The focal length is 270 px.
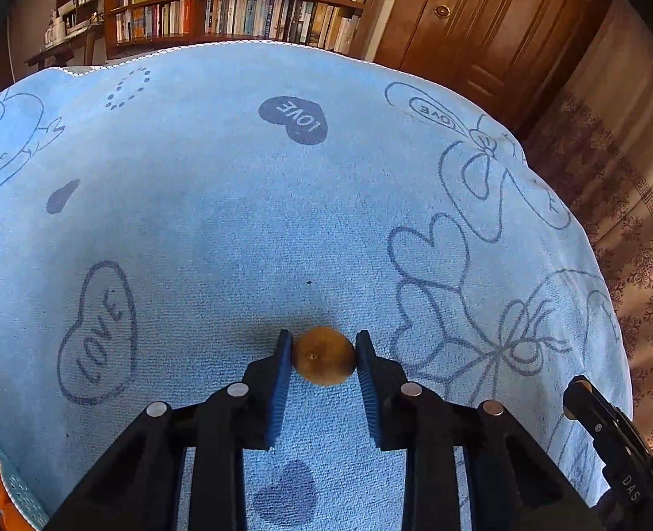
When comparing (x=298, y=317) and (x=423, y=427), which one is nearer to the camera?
(x=423, y=427)

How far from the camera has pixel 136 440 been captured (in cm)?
5.0

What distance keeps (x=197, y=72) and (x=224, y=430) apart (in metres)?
0.330

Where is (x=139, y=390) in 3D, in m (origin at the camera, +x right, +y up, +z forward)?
(-0.091, -0.061, 0.100)

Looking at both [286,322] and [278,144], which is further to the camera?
[278,144]

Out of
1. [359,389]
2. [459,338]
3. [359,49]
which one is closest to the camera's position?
[359,389]

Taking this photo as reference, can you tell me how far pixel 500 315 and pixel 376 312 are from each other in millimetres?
106

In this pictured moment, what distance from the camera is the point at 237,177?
0.172m

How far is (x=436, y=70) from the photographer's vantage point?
94.3 cm

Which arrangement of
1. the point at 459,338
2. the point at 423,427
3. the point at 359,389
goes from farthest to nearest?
1. the point at 459,338
2. the point at 359,389
3. the point at 423,427

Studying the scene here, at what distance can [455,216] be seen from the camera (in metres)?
0.205

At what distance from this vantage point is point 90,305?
0.352 ft

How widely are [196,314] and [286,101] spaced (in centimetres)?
21.9

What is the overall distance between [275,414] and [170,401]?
0.217ft

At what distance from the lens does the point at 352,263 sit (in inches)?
6.36

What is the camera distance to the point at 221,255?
0.471ft

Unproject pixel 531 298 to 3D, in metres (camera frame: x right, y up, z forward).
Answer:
(0.183, -0.028, 0.191)

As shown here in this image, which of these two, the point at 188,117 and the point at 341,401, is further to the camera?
the point at 188,117

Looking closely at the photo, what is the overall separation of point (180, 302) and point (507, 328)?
0.719ft

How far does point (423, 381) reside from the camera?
0.449ft

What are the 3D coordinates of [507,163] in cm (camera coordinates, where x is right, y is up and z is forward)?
(24.2, 13.7, 28.7)

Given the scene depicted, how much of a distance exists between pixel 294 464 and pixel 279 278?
0.098 m

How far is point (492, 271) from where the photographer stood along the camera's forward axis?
190 millimetres
